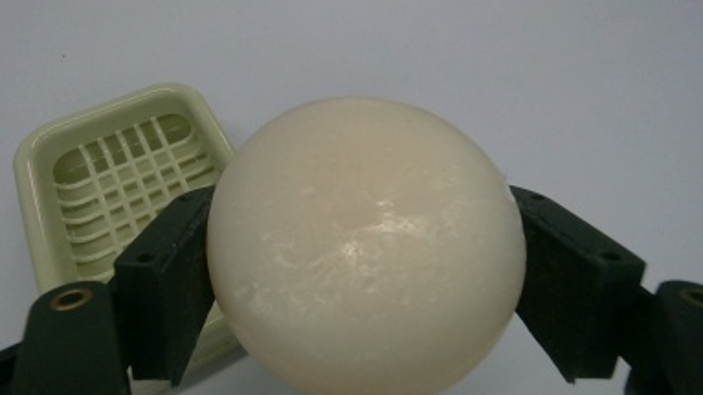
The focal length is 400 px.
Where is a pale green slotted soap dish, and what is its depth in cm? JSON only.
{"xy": [140, 149], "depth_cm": 19.6}
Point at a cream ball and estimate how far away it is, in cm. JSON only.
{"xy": [366, 237], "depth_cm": 6.8}
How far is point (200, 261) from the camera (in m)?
0.08
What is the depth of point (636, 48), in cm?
26.3
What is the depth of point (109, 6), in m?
0.28
